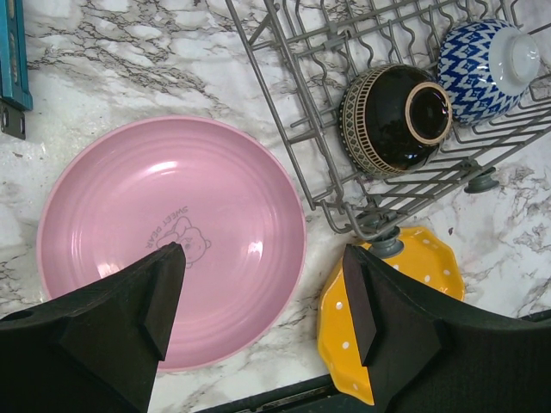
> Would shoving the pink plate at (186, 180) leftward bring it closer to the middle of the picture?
no
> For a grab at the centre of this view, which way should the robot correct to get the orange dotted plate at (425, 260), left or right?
right
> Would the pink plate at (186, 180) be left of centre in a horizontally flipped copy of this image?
no
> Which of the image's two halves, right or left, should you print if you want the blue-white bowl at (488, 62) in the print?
right
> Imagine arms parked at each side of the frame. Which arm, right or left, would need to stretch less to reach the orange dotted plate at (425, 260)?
right
